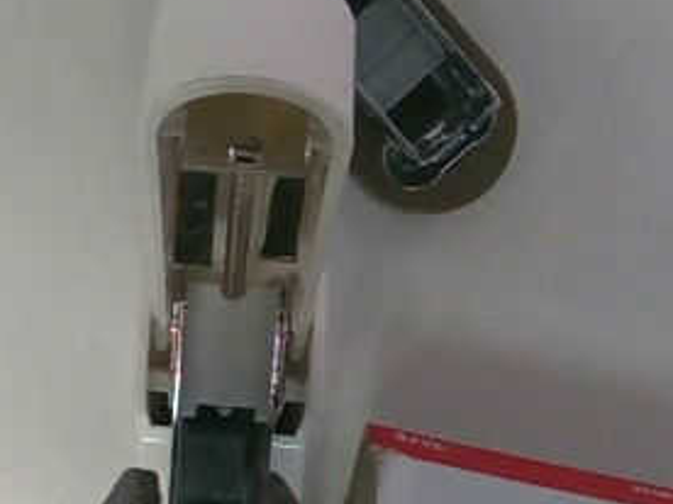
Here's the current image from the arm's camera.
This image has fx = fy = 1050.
Pixel (257,8) sits 104 millimeters from the camera.
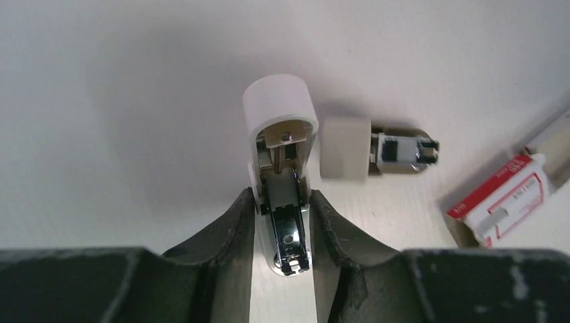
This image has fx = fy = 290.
Pixel (53,13) sits 123 millimeters from the camera.
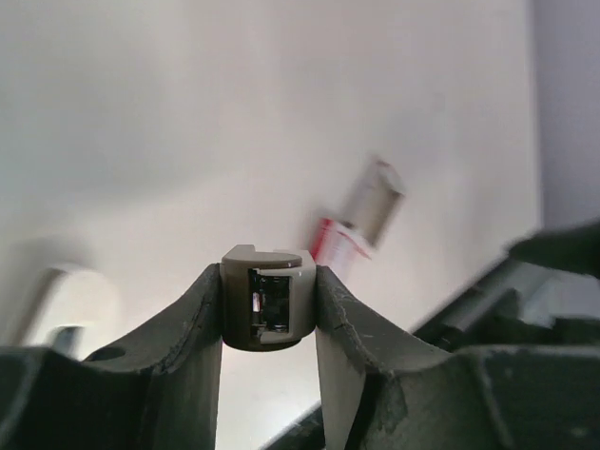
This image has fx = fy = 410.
Pixel (314,188) sits 313 millimeters from the camera.
